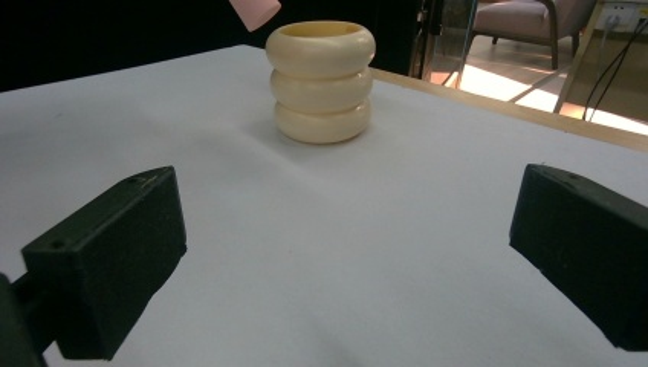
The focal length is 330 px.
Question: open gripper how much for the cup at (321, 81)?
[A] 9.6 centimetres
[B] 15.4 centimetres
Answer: [A]

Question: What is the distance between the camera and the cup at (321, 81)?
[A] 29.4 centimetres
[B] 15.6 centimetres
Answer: [A]

